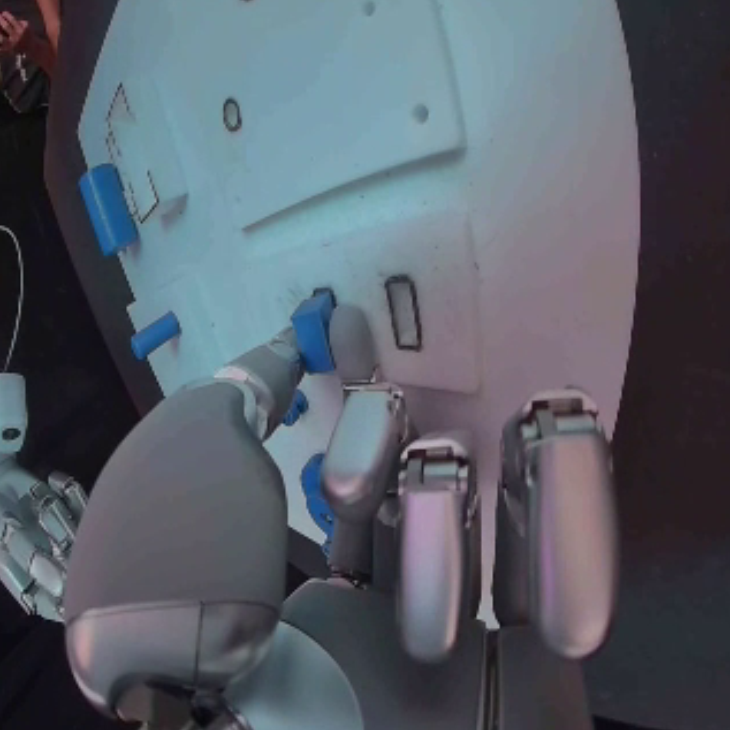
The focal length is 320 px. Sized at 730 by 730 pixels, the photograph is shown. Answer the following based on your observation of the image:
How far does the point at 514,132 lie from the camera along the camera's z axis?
81mm

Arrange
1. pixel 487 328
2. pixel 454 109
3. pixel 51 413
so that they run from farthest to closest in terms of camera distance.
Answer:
1. pixel 51 413
2. pixel 487 328
3. pixel 454 109

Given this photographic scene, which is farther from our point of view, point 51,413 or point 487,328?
point 51,413

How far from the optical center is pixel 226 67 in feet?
0.350

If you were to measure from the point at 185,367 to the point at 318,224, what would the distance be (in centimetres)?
17.5

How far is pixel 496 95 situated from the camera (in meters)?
0.078

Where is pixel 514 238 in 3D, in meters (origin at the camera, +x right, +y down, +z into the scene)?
(0.049, -0.033, 0.094)

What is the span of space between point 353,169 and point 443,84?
1.52 inches

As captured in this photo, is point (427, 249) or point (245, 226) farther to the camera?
point (245, 226)

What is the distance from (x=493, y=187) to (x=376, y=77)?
0.046 m

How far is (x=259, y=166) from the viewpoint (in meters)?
0.122

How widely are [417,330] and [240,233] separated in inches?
4.08

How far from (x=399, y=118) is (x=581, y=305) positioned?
0.244 feet

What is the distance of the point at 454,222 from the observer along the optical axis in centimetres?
9.8

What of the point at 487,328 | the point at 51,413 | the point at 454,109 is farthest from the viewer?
the point at 51,413

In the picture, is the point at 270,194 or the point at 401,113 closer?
the point at 401,113

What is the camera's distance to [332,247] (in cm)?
12.1

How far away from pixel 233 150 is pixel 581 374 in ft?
0.525

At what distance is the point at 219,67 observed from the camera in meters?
0.109

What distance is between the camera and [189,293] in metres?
0.195

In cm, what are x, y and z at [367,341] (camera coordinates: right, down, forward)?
(0.1, -0.7, 12.6)

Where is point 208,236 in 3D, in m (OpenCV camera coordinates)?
(-0.092, -0.064, 0.168)

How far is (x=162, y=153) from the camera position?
5.69 inches
